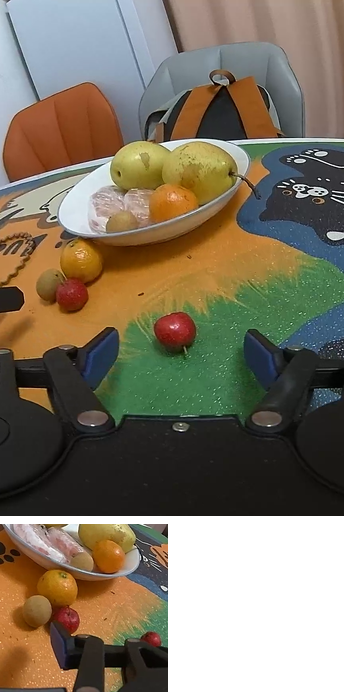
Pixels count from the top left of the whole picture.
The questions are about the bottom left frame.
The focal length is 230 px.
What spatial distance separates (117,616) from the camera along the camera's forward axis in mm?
274

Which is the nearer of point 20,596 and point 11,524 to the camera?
point 20,596

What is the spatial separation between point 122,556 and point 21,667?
0.180 m

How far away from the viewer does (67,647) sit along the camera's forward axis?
0.355 ft

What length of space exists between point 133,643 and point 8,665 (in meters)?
0.108

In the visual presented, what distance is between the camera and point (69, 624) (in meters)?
0.207

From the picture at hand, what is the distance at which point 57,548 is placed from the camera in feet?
0.869

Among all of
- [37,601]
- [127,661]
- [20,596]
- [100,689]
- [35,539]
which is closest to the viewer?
[100,689]

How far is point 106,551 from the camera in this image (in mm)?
273

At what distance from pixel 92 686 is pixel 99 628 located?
0.176 m

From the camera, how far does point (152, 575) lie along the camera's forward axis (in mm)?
388

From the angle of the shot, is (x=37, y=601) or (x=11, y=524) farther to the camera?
(x=11, y=524)

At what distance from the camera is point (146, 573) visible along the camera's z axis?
0.381 m

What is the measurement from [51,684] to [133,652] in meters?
0.104

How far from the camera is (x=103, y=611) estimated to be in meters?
0.268

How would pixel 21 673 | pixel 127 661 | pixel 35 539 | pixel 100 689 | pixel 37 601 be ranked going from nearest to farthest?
pixel 100 689, pixel 127 661, pixel 21 673, pixel 37 601, pixel 35 539

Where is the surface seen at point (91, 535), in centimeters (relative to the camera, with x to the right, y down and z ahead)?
(1.2, -9.5, 29.7)

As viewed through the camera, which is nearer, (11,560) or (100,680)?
(100,680)

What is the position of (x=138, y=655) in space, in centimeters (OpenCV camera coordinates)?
(2.3, 2.0, 9.4)

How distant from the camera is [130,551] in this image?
324 mm

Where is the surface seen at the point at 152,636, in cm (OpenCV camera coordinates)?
(7.6, 3.2, 24.3)

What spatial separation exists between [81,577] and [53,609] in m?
0.049

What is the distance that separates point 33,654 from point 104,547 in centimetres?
15.5
